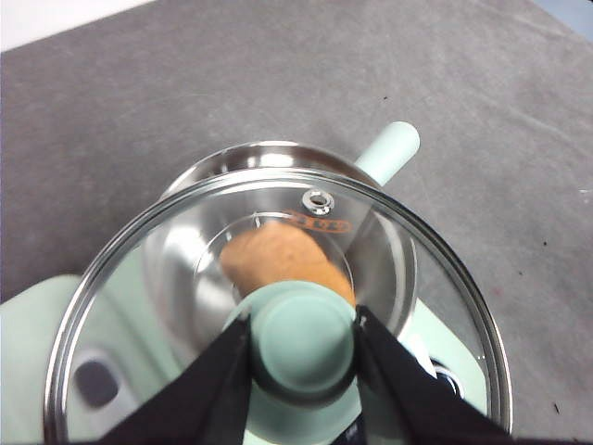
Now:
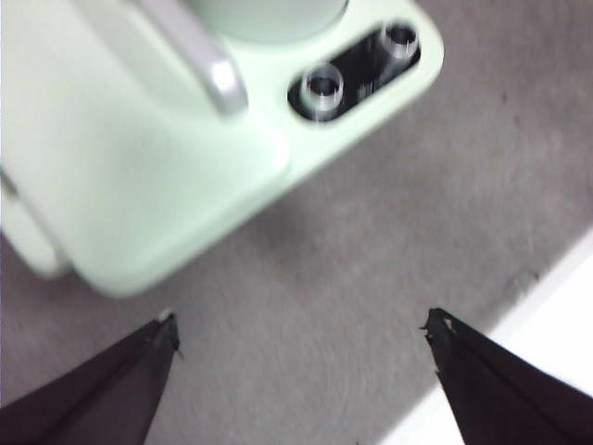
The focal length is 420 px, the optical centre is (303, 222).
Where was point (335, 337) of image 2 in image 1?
out of view
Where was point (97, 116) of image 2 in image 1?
out of view
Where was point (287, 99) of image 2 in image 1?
out of view
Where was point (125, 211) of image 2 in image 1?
out of view
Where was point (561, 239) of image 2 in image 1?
out of view
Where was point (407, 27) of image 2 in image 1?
[447, 383]
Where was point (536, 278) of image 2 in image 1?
out of view
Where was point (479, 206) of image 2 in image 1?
out of view
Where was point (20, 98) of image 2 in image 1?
out of view
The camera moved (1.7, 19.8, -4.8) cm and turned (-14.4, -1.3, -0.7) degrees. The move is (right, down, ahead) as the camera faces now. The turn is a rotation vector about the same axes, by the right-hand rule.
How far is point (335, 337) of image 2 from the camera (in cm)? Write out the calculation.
Same point in image 1: out of view, so can't triangulate
Depth by eye ≈ 35.0 cm
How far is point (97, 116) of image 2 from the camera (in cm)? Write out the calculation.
Same point in image 1: out of view, so can't triangulate
Depth by eye ≈ 27.8 cm
